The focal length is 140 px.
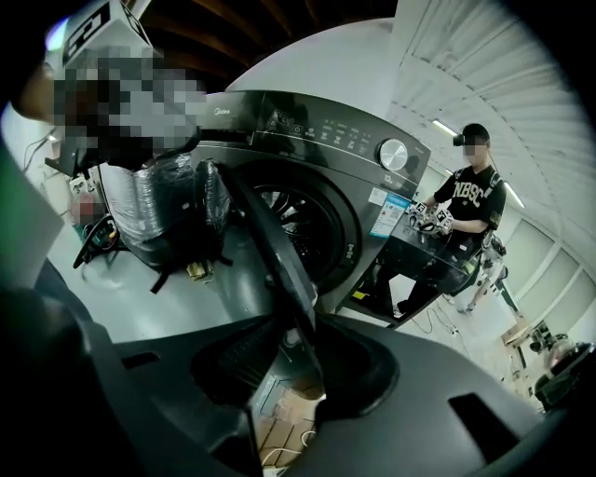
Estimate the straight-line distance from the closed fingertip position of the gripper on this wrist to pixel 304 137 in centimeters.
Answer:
29.0

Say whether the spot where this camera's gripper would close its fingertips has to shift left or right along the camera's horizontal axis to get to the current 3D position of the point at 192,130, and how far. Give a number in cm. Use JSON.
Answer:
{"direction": "left", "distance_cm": 7.5}

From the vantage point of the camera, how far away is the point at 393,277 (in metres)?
1.01

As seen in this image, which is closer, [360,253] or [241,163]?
[241,163]

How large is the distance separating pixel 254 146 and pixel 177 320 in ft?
2.77

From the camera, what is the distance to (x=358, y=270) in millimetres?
410

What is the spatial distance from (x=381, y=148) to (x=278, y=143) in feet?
0.67

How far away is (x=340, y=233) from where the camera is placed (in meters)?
0.36

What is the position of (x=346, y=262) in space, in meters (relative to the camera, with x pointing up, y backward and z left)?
(-0.057, -0.402, -0.143)

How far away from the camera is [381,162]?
232mm

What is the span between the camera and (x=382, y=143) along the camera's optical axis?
0.705 ft

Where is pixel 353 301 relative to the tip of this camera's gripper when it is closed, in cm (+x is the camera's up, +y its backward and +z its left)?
(-30.7, -68.8, -34.3)

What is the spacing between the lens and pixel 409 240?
48.4 centimetres

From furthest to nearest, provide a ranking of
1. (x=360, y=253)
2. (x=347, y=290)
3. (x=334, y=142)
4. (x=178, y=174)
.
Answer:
1. (x=178, y=174)
2. (x=347, y=290)
3. (x=360, y=253)
4. (x=334, y=142)

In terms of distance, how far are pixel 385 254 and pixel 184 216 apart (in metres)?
1.09

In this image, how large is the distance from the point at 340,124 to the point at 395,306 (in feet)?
4.93

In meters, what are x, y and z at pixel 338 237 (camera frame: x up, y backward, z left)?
(0.016, -0.367, -0.106)

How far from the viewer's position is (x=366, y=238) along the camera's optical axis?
0.34 meters

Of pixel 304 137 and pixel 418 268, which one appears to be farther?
pixel 418 268

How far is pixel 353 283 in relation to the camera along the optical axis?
1.489ft

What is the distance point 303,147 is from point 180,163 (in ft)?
2.48

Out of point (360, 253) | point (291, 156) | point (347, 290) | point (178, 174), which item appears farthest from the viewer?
point (178, 174)

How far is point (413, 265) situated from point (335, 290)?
0.35m

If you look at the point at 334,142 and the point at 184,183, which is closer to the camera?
the point at 334,142

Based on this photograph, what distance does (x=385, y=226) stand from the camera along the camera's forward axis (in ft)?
1.03

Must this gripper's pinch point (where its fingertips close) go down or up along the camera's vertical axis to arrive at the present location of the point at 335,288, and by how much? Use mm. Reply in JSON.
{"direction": "down", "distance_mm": 107}

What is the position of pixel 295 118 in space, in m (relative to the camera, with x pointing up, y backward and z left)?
(0.240, -0.218, 0.006)
